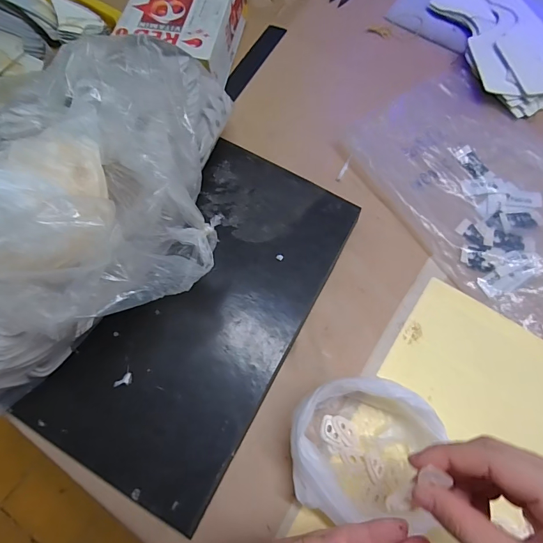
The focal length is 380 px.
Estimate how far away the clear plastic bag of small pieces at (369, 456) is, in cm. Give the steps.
Edge pixels: (290, 439), (448, 439)
Real size ≈ 11.9 cm
Size in the image = 448 − 290 = 158 px
Distance from the camera = focal length × real size ÷ size in the image = 380 × 11.9 ÷ 158 = 28.6 cm
